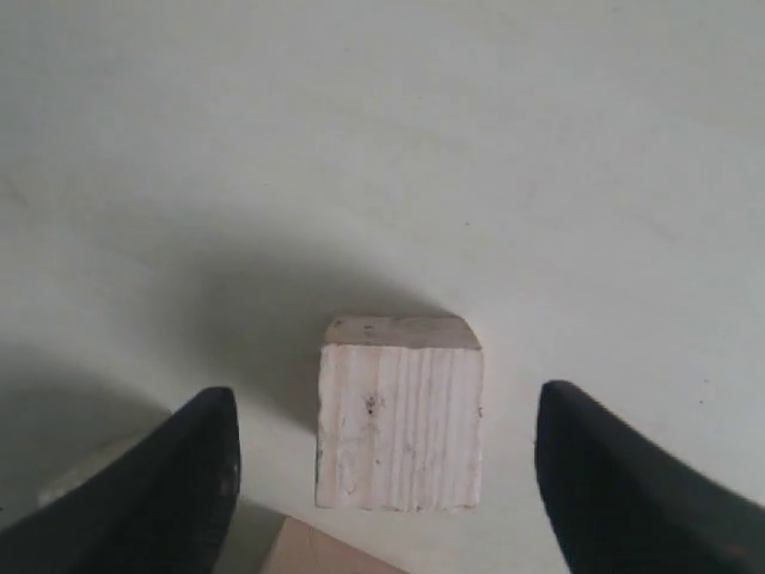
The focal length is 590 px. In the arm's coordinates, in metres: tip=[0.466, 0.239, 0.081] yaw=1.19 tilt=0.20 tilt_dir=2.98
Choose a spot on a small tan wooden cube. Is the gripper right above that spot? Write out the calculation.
Small tan wooden cube: pixel (399, 379)
Spot straight below the gripper: (391, 356)
Offset right in the image ~ 0.003 m
Offset up in the image ~ -0.006 m
Image right, in the arm's axes = (cos(yaw), sin(yaw)) = (cos(1.19), sin(1.19)) = (0.372, 0.928)
Image up, in the arm's axes = (-sin(yaw), cos(yaw)) = (-0.928, 0.372)
Move = offset right * image right + offset up * image up = 0.003 * (0.372, 0.928) + (-0.006) * (-0.928, 0.372) = (0.007, 0.001) m
New position = tip + move = (0.466, 0.239) + (0.007, 0.001) = (0.473, 0.240) m
Distance to move = sqrt(0.007**2 + 0.001**2) = 0.007 m
Lined up (within 0.02 m)? 0.007 < 0.02, so yes
